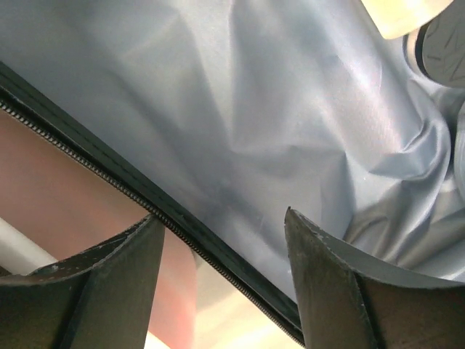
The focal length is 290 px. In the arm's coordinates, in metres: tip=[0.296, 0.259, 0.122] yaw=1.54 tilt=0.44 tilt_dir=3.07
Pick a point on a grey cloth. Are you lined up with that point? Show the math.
Grey cloth: at (257, 108)
Spot straight below the gripper: (224, 157)
Error right in the image ≈ 0.024 m
Error up in the image ≈ 0.040 m
Image right, in the arm's axes = (cos(yaw), sin(yaw)) = (cos(1.54), sin(1.54)) = (0.031, 1.000)
Image up, in the arm's axes = (-sin(yaw), cos(yaw)) = (-1.000, 0.031)
Move = error right * image right + error up * image up = 0.024 * (0.031, 1.000) + 0.040 * (-1.000, 0.031) = (-0.039, 0.025) m
Goal = tip + move = (0.296, 0.259) + (-0.039, 0.025) = (0.257, 0.284) m
Distance to move = sqrt((-0.039)^2 + 0.025^2) = 0.046 m
Lined up (within 0.02 m)? 0.046 >= 0.02, so no
